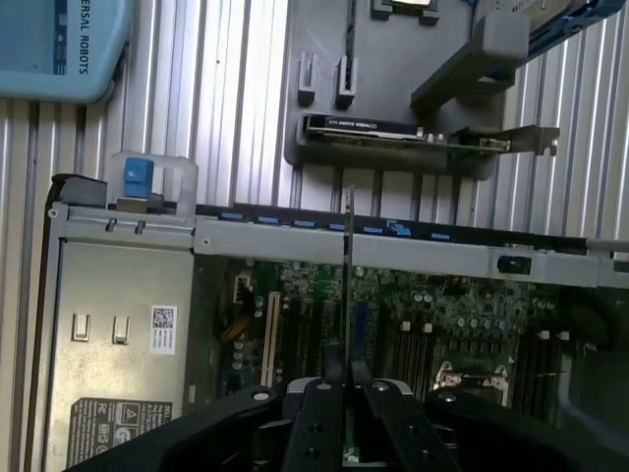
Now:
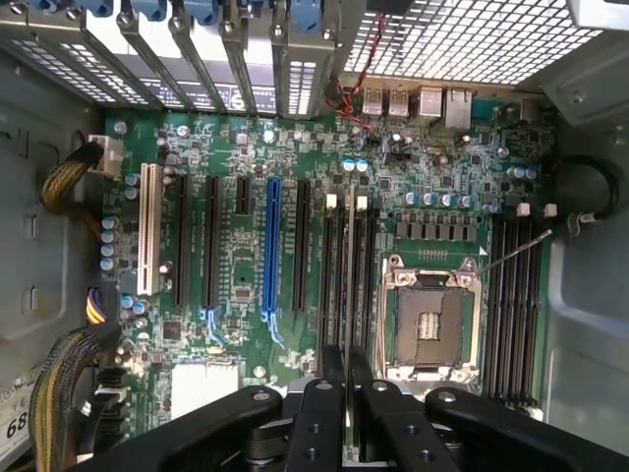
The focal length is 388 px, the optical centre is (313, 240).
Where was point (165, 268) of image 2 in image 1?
[281, 370]
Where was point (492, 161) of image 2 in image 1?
[522, 293]
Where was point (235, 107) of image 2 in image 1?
hidden
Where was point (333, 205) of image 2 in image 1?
[407, 329]
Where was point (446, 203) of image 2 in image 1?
[487, 326]
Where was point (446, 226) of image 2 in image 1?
[486, 342]
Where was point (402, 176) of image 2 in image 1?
[455, 303]
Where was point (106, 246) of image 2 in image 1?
[237, 352]
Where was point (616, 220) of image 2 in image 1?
[613, 357]
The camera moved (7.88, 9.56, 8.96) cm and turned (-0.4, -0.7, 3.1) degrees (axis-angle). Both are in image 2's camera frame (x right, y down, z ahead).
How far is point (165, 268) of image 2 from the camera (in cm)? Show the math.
In image 1: (281, 370)
Lens distortion: small
Corrected for the turn = (281, 370) rotated by (0.4, 0.7, -3.1) degrees = (293, 368)
Shift in x = 293 − 165 = 128 px
Pixels from centre = 293 − 313 = -20 px
Depth = (focal length × move right − pixels from centre × move ahead) / shift = (388 × 7.88 − (-20) × 8.96) / 128 = (3057.44 − (-179.2)) / 128 = 3236.64 / 128 = 25.3 cm
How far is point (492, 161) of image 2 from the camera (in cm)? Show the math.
In image 1: (522, 293)
Lens distortion: small
Corrected for the turn = (522, 293) rotated by (0.4, 0.7, -3.1) degrees = (530, 279)
Shift in y = 279 − 161 = 118 px
Pixels from centre = 279 − 240 = 39 px
Depth = (focal length × move down − pixels from centre × move ahead) / shift = (388 × 9.56 − 39 × 8.96) / 118 = (3709.28 − 349.44) / 118 = 3359.84 / 118 = 28.5 cm
